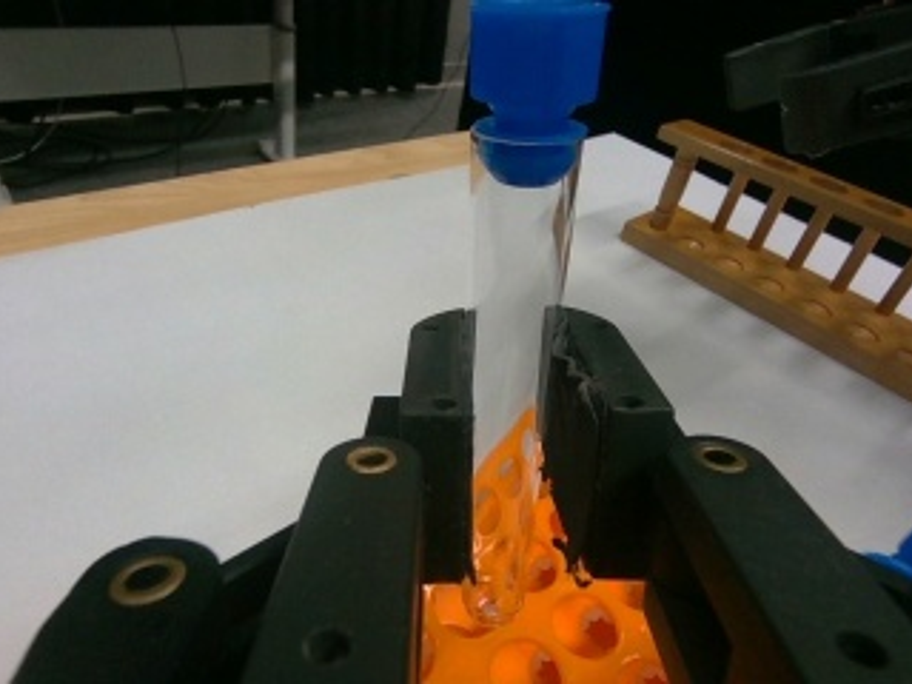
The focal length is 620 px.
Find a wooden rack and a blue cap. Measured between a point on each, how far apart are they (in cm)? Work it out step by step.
Wooden rack: at (893, 349), depth ≈ 36.4 cm
Blue cap: at (537, 35), depth ≈ 6.2 cm
Gap across the image ≈ 25.6 cm
Depth gap = 36.4 − 6.2 = 30.2 cm
Distance = √(gap across the image² + depth gap²) = √(25.6² + 30.2²) = 39.6 cm
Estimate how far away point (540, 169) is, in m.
0.070
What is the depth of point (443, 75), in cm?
266.9
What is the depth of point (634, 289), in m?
0.400
